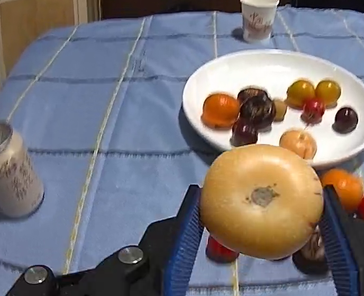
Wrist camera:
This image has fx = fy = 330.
Give me the depth of the paper cup at (259, 16). [meters]

0.548

Give me the depth of the drink can at (7, 173). [meters]

0.289

Give me the depth of the blue tablecloth at (138, 135). [meters]

0.415

